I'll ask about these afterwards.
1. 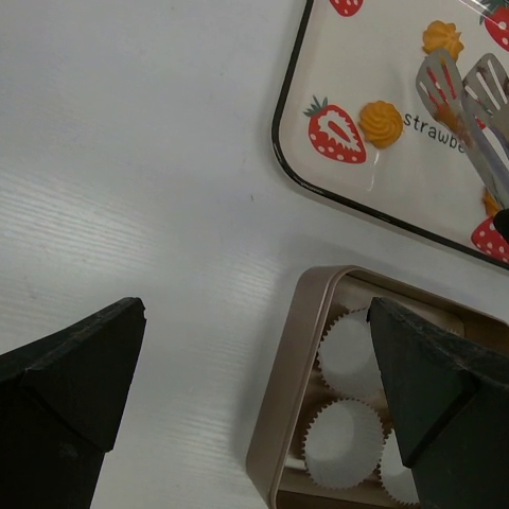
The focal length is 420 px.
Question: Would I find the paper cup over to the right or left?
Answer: right

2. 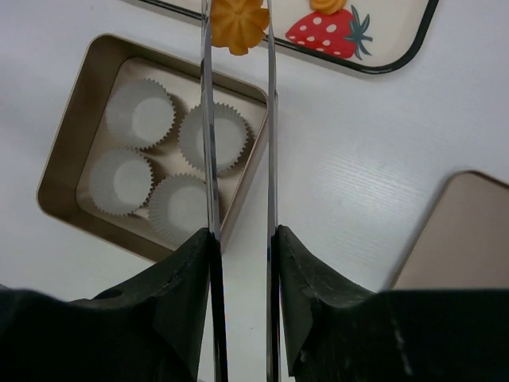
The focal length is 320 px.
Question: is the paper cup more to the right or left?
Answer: left

